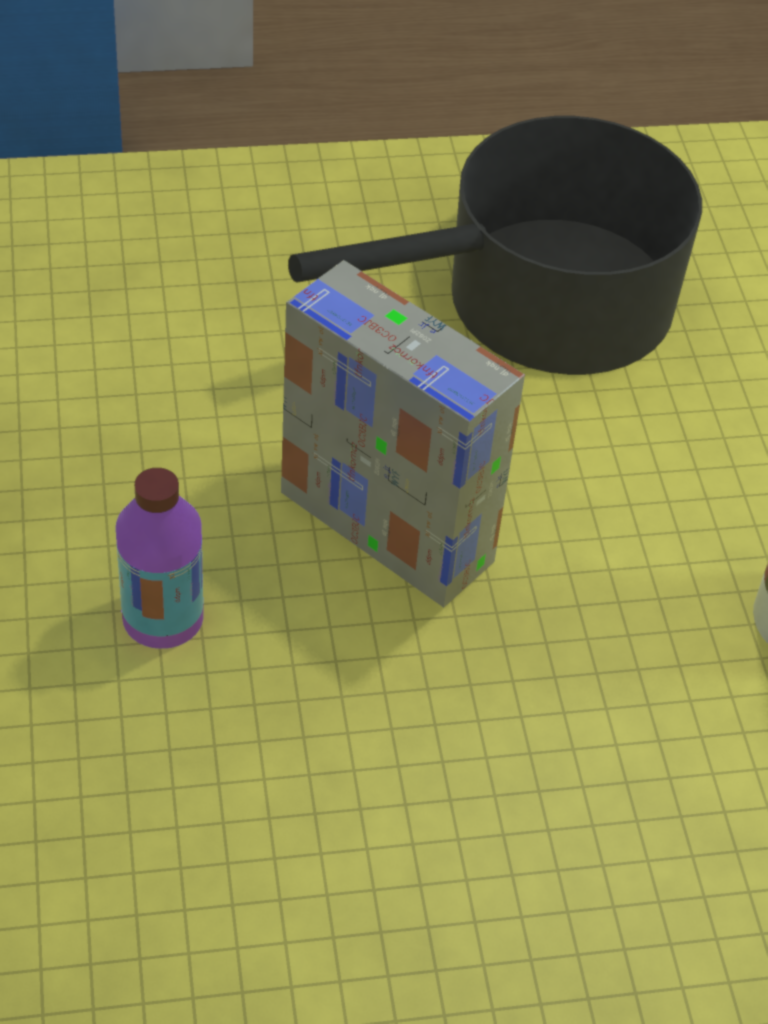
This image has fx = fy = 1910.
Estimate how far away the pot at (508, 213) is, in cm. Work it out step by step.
Actual size ≈ 19.3 cm
Endpoints: (467, 327), (544, 117)
Size in the image = sqrt((544 - 467)^2 + (327 - 117)^2) = 224 px
Depth = focal length * actual size / size in the image = 1910 * 19.3 / 224 = 164.6 cm
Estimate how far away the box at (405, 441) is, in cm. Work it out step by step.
Actual size ≈ 18.8 cm
Endpoints: (284, 365), (503, 503)
Size in the image = sqrt((503 - 284)^2 + (503 - 365)^2) = 259 px
Depth = focal length * actual size / size in the image = 1910 * 18.8 / 259 = 138.6 cm
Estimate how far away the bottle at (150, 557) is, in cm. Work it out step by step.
Actual size ≈ 5.7 cm
Endpoints: (118, 559), (201, 556)
Size in the image = sqrt((201 - 118)^2 + (559 - 556)^2) = 83 px
Depth = focal length * actual size / size in the image = 1910 * 5.7 / 83 = 131.2 cm
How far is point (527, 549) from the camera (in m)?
1.46
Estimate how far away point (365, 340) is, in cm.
130.9
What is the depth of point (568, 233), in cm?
169.7
